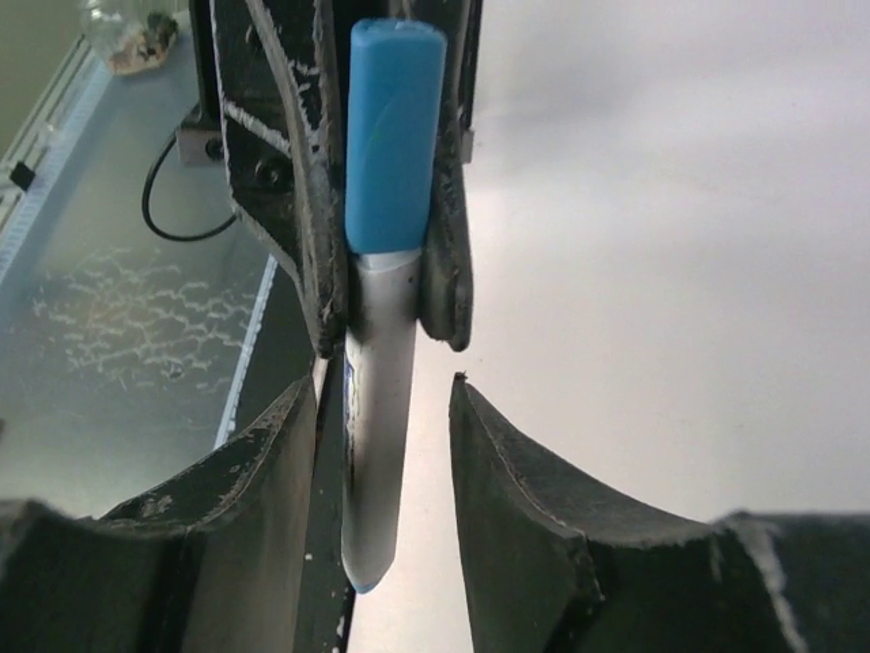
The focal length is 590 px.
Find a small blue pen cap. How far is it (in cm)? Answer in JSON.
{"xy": [398, 46], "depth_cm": 7.1}
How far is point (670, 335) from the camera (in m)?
0.395
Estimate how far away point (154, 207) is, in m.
0.625
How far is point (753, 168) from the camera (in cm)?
43.9
